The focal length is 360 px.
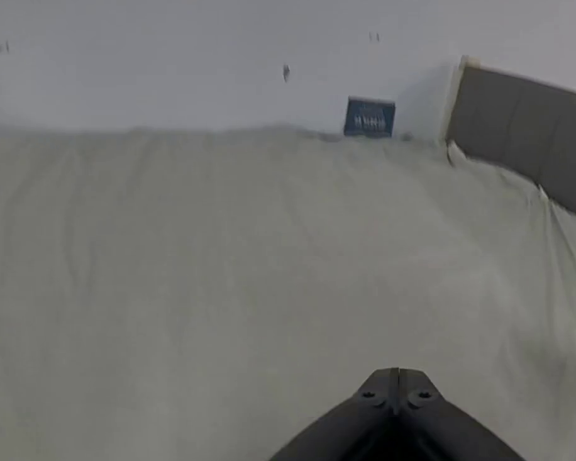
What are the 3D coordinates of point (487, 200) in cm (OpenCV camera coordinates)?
(42.3, -6.5, 67.9)

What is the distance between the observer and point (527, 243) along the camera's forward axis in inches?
20.59

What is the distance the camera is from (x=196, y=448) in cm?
25.7

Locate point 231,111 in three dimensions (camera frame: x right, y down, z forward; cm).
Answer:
(-19.2, -36.9, 110.2)

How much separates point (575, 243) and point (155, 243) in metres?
0.722

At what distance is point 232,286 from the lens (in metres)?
0.430

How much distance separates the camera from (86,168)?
2.290ft

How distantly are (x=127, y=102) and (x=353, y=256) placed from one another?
917mm

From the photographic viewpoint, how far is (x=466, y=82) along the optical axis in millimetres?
1005

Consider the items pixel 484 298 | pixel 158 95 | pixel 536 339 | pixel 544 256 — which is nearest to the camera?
pixel 536 339

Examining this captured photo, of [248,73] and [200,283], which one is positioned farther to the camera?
[248,73]

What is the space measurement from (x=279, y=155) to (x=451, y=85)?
728 millimetres

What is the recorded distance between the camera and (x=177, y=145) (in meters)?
0.874

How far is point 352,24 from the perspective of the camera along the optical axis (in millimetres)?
1010

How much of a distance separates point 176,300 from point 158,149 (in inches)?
21.44

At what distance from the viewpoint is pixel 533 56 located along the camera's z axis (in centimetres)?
111.4

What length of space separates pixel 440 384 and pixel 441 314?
10.7 cm

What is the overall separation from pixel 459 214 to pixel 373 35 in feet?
2.449

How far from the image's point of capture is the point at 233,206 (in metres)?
0.601

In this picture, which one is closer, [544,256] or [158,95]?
[544,256]

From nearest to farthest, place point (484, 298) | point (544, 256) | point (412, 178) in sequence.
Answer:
point (484, 298), point (544, 256), point (412, 178)

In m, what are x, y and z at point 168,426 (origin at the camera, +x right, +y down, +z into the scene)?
(-0.111, 0.161, 0.271)

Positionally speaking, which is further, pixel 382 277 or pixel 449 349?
pixel 382 277
